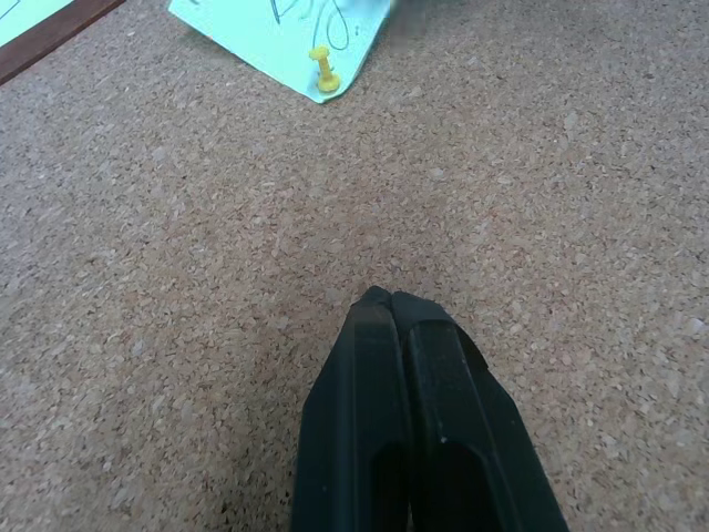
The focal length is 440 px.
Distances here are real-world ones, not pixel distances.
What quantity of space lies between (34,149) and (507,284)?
0.160 m

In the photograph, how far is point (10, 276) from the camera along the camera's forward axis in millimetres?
122

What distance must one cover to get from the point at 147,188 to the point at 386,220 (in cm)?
7.5

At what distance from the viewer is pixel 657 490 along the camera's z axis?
85 mm

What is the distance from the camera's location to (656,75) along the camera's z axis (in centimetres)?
14.3

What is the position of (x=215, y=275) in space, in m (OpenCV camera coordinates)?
(-0.037, 0.002, 0.117)

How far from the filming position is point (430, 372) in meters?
0.066

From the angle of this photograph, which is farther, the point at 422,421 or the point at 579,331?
the point at 579,331

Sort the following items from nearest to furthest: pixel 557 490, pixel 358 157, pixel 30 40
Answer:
pixel 557 490 < pixel 358 157 < pixel 30 40

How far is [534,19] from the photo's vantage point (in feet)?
0.534

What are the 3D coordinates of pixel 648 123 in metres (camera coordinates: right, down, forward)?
(0.091, -0.045, 0.132)

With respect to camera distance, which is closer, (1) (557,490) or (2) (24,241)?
(1) (557,490)

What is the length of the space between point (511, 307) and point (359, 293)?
0.123ft

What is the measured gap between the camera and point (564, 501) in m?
0.085

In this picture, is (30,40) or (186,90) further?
(30,40)

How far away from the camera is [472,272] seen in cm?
11.2

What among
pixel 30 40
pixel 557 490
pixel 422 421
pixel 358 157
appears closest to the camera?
pixel 422 421

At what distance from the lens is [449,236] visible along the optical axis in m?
0.117

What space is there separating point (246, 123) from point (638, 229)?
122 mm

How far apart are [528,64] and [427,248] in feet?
0.279

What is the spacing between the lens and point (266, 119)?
145 millimetres

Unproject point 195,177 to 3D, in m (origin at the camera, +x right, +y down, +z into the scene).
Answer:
(-0.049, -0.028, 0.135)
